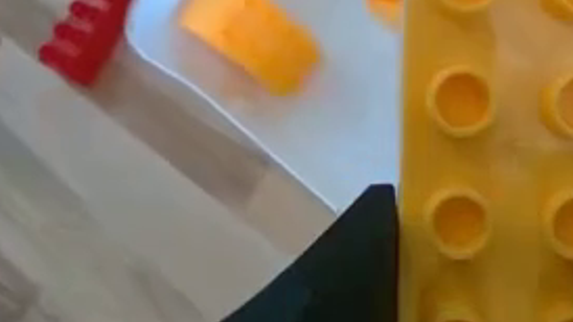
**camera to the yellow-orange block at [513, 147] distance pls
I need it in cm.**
8.7

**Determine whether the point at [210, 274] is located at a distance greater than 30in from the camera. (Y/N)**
N.

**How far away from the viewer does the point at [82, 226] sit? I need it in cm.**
38.8

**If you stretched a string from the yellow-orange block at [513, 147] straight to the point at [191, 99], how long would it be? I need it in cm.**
30.3

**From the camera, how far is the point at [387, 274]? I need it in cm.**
8.7

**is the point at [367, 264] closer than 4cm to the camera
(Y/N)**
N.

